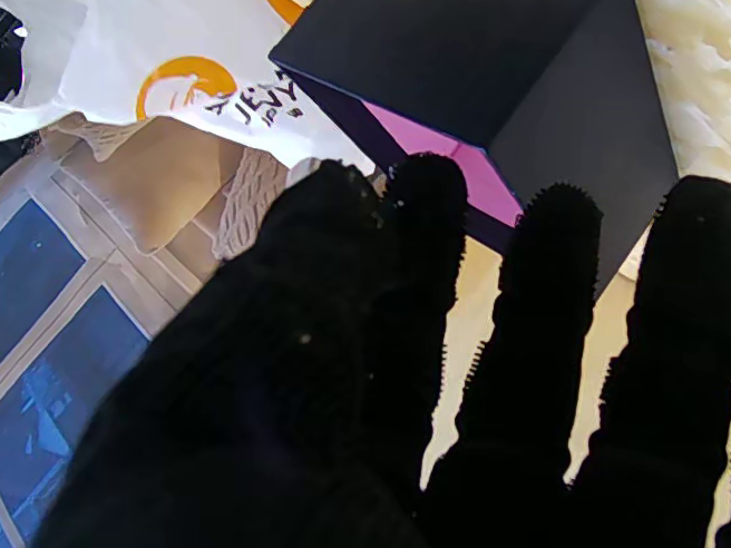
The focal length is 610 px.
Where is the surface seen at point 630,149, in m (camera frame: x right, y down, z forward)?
(0.105, -0.049, 0.229)

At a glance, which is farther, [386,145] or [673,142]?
[386,145]

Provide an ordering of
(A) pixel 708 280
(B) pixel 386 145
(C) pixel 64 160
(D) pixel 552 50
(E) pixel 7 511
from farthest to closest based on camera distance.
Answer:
(C) pixel 64 160 > (E) pixel 7 511 > (B) pixel 386 145 > (D) pixel 552 50 > (A) pixel 708 280

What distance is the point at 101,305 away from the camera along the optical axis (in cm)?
79.3

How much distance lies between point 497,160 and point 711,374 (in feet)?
0.309

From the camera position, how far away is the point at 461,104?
18.7cm

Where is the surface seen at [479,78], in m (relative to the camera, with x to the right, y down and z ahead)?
(0.036, -0.062, 0.188)

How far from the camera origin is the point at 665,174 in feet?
0.844

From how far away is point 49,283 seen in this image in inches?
34.14

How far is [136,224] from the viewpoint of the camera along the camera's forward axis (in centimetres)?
82.3

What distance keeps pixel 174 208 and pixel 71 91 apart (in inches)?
19.60

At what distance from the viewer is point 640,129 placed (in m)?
0.227

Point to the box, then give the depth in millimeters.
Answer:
[494,55], 189 millimeters

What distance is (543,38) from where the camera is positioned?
18.1 centimetres

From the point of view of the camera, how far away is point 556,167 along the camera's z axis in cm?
20.1

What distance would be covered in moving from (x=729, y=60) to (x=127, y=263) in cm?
74.4

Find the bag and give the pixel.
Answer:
(159, 21)

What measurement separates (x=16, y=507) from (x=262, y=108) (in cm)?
60.4

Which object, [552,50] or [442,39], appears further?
[442,39]
